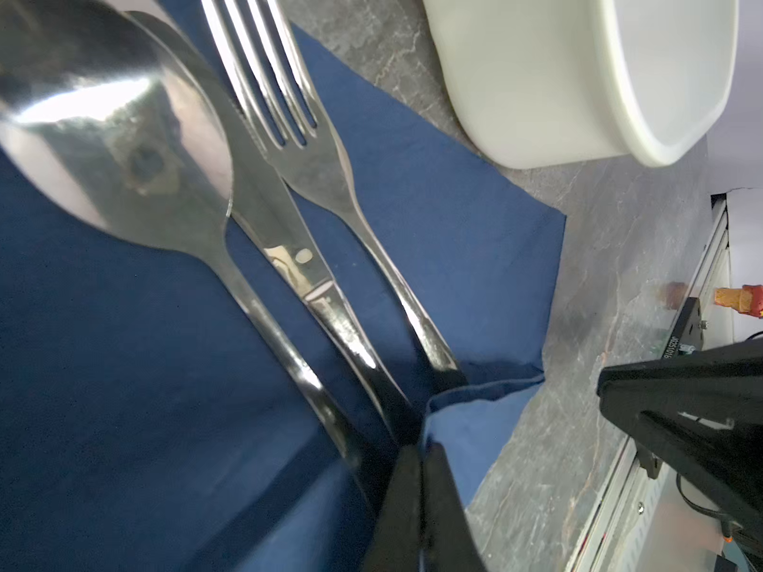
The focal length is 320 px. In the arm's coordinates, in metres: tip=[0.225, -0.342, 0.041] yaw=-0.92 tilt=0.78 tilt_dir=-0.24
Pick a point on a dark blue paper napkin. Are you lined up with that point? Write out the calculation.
Dark blue paper napkin: pixel (144, 449)
Where the gripper would land if it went straight down: (370, 436)
Gap right in the image ≈ -0.060 m
Gap up in the image ≈ 0.015 m, ignoring height (the point only appears below the landing spot because of the viewpoint)
Image right, in the arm's axes = (cos(yaw), sin(yaw)) = (cos(-0.92), sin(-0.92)) = (0.606, -0.796)
Image up, in the arm's axes = (-sin(yaw), cos(yaw)) = (0.796, 0.606)
Move = gap right * image right + gap up * image up = -0.060 * (0.606, -0.796) + 0.015 * (0.796, 0.606) = (-0.024, 0.057) m
New position = tip + move = (0.225, -0.342) + (-0.024, 0.057) = (0.201, -0.285) m
Distance to move = sqrt((-0.024)^2 + 0.057^2) = 0.062 m
Lined up (within 0.02 m)? 0.062 >= 0.02, so no
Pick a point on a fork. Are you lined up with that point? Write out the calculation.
Fork: pixel (296, 134)
Where the gripper would land if it went straight down: (370, 436)
Gap right in the image ≈ -0.026 m
Gap up in the image ≈ 0.091 m
Image right, in the arm's axes = (cos(yaw), sin(yaw)) = (cos(-0.92), sin(-0.92)) = (0.606, -0.796)
Image up, in the arm's axes = (-sin(yaw), cos(yaw)) = (0.796, 0.606)
Move = gap right * image right + gap up * image up = -0.026 * (0.606, -0.796) + 0.091 * (0.796, 0.606) = (0.057, 0.076) m
New position = tip + move = (0.225, -0.342) + (0.057, 0.076) = (0.282, -0.266) m
Distance to move = sqrt(0.057^2 + 0.076^2) = 0.095 m
Lined up (within 0.02 m)? 0.095 >= 0.02, so no
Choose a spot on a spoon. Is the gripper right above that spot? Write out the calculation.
Spoon: pixel (99, 116)
Where the gripper would land if it went straight down: (370, 436)
Gap right in the image ≈ -0.066 m
Gap up in the image ≈ 0.083 m
Image right, in the arm's axes = (cos(yaw), sin(yaw)) = (cos(-0.92), sin(-0.92)) = (0.606, -0.796)
Image up, in the arm's axes = (-sin(yaw), cos(yaw)) = (0.796, 0.606)
Move = gap right * image right + gap up * image up = -0.066 * (0.606, -0.796) + 0.083 * (0.796, 0.606) = (0.026, 0.103) m
New position = tip + move = (0.225, -0.342) + (0.026, 0.103) = (0.251, -0.239) m
Distance to move = sqrt(0.026^2 + 0.103^2) = 0.106 m
Lined up (within 0.02 m)? 0.106 >= 0.02, so no
